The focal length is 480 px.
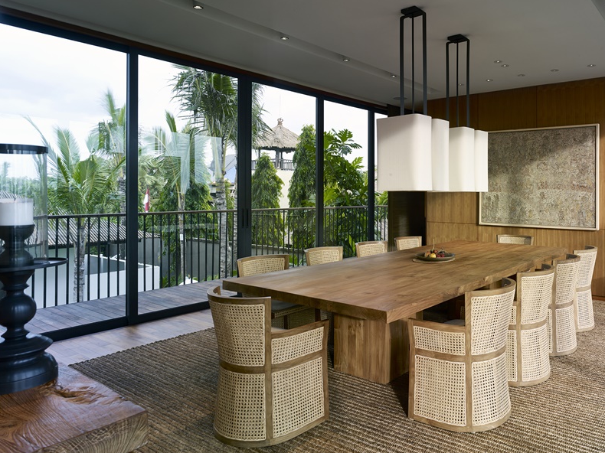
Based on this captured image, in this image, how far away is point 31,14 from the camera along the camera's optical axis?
377 centimetres

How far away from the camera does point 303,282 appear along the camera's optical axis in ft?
9.85

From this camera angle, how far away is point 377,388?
3.21 metres

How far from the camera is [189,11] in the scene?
12.1 ft

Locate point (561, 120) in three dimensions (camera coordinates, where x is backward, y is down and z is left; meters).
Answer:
(-6.29, -1.39, -3.39)

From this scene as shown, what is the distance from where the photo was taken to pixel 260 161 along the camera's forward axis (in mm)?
5793

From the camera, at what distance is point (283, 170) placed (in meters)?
6.16

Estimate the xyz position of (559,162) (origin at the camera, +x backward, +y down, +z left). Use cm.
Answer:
(-629, -84, -336)

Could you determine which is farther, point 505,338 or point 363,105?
point 363,105

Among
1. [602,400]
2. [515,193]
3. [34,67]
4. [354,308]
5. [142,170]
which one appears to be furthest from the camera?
[515,193]

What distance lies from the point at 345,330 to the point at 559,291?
1.77 m

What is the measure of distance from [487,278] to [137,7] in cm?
322

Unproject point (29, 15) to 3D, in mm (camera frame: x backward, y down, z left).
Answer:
(-3766, -1651, 2137)

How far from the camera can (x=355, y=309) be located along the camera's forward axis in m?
2.39

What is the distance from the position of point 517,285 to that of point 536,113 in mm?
4158

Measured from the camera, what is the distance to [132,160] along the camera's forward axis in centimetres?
453

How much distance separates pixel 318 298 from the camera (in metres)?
2.57

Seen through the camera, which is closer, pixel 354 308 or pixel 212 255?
pixel 354 308

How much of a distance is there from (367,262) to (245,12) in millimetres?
2210

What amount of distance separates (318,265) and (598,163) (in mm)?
4367

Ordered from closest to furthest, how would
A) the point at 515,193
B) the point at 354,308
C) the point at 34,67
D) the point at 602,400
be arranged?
the point at 354,308 < the point at 602,400 < the point at 34,67 < the point at 515,193

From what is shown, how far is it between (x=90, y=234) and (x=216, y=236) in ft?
4.66

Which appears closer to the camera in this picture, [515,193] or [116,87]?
[116,87]
